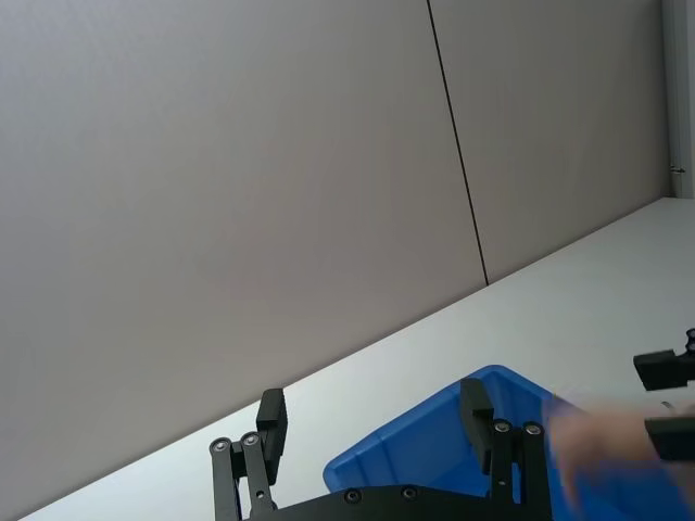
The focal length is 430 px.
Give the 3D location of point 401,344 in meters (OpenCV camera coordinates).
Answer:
(0.070, 0.122, 0.579)

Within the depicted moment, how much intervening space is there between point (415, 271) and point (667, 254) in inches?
13.90

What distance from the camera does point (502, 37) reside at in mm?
605

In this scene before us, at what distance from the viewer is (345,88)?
1.759 feet

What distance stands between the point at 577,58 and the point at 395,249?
1.375 feet

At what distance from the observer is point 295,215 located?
0.54 m

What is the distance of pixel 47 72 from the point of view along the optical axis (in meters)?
0.42

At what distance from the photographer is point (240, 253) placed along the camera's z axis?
0.52 meters

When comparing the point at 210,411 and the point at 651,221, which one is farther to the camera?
the point at 651,221

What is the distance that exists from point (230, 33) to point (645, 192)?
0.76 metres

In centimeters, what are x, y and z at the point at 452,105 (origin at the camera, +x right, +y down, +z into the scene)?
(14.4, -20.8, 59.8)

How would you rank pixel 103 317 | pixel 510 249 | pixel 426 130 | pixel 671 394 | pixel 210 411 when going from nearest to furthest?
pixel 671 394, pixel 103 317, pixel 210 411, pixel 426 130, pixel 510 249

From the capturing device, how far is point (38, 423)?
47.0cm

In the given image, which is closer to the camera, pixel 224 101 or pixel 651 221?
pixel 224 101

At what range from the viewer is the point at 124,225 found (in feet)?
1.53

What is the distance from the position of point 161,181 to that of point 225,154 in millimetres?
77

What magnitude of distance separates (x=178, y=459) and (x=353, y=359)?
0.24 m

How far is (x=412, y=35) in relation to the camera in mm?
556

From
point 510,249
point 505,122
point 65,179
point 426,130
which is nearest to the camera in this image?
point 65,179

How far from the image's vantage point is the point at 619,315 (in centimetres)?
49.8

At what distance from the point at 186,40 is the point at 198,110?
72 millimetres

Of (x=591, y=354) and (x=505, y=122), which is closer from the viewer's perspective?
(x=591, y=354)

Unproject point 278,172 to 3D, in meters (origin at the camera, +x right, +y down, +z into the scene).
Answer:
(-0.087, -0.100, 0.523)
